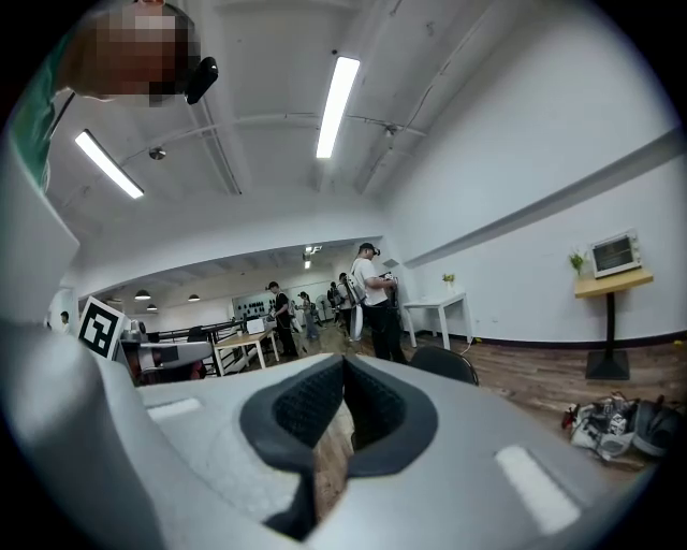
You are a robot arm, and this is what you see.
**Does the spot at 464,287 or the spot at 268,204 sit farther from the camera?**
Of the two, the spot at 464,287 and the spot at 268,204, the farther is the spot at 268,204.

**Identify the one closer to the camera: the spot at 220,289 or the spot at 495,268.**
Of the spot at 220,289 and the spot at 495,268, the camera is closer to the spot at 495,268.

**Tell which is farther away: the spot at 451,200 or the spot at 345,176.**
For the spot at 451,200 versus the spot at 345,176, the deeper object is the spot at 345,176.

**Work out how far the spot at 415,319 is from the camera's viewpoint. I need it in m.**
The spot at 415,319 appears at a camera distance of 3.19 meters.

